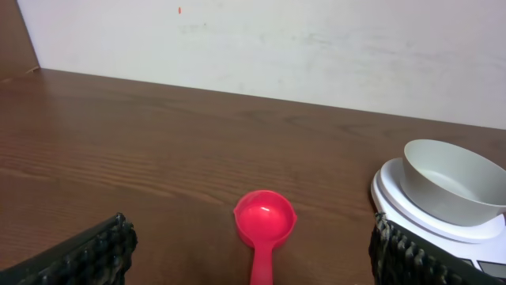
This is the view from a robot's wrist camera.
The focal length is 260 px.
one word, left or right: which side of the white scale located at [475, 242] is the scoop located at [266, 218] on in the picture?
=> Left
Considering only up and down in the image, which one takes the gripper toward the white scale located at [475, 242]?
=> Down
